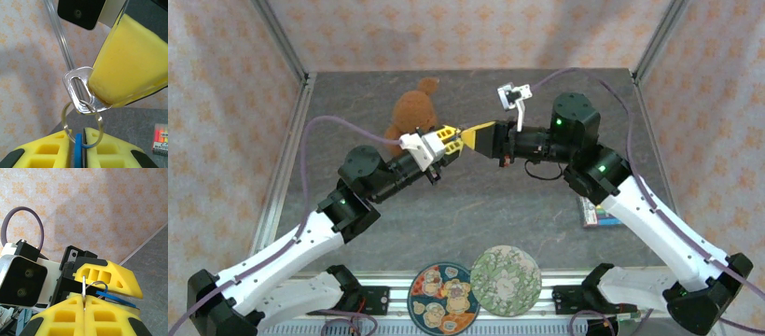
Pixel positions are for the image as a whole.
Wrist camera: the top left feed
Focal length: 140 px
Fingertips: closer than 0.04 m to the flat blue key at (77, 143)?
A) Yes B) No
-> A) Yes
